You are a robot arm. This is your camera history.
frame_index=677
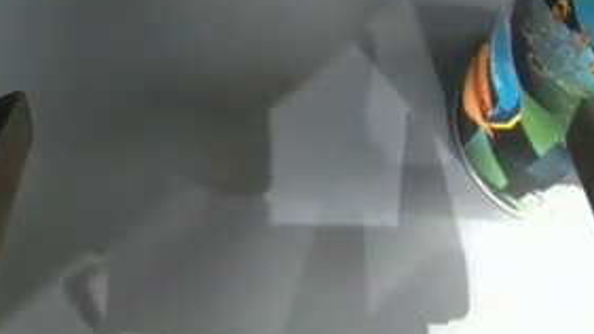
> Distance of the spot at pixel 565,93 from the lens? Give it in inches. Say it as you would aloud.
five inches
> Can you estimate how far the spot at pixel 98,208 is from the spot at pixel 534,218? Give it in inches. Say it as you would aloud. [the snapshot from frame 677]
five inches
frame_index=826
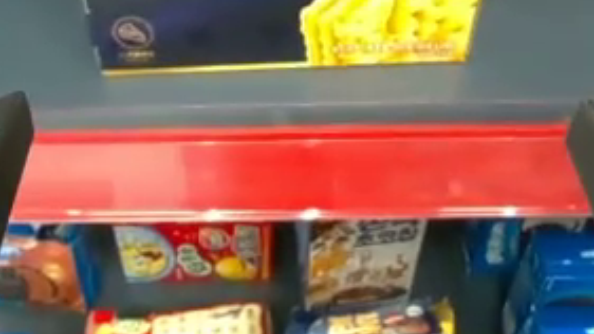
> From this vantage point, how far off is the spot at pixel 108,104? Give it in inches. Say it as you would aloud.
eleven inches
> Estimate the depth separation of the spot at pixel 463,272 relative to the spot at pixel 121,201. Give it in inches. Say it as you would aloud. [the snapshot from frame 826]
sixteen inches
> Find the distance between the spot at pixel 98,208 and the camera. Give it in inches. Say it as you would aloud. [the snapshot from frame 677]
eight inches
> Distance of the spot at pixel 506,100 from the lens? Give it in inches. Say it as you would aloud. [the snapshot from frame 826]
eleven inches
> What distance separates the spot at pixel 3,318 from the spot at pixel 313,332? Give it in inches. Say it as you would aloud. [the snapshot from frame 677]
four inches
